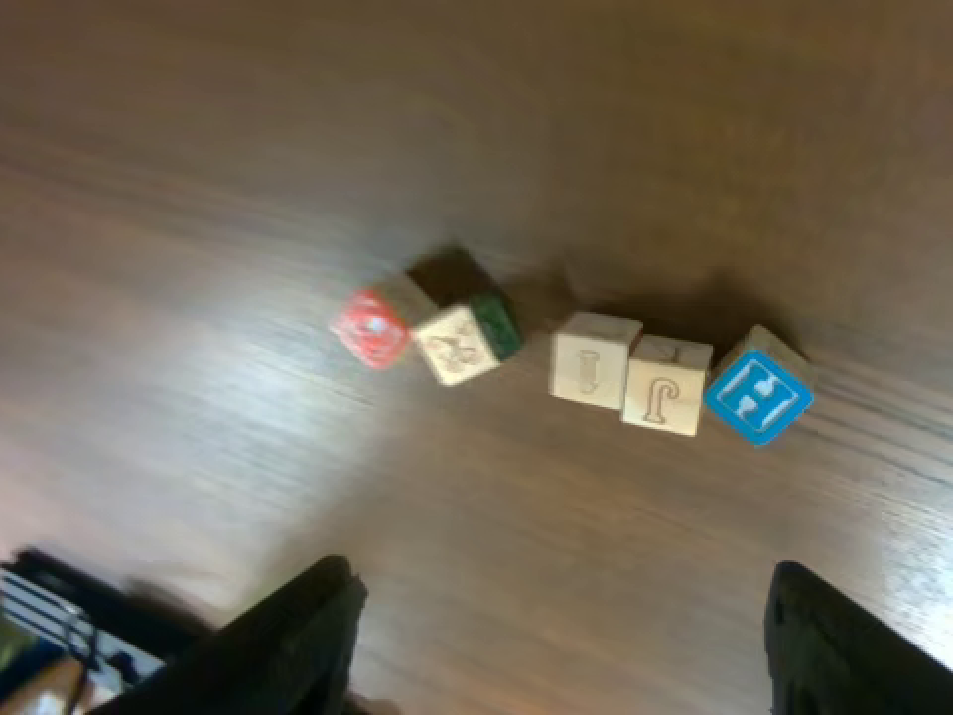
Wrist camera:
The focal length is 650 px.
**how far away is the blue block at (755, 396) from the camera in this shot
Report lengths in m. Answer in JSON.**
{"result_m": 0.236}

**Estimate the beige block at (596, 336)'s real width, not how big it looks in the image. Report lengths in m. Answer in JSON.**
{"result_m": 0.030}

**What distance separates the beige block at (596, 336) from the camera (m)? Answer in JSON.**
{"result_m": 0.254}

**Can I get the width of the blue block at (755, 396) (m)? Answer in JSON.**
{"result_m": 0.029}

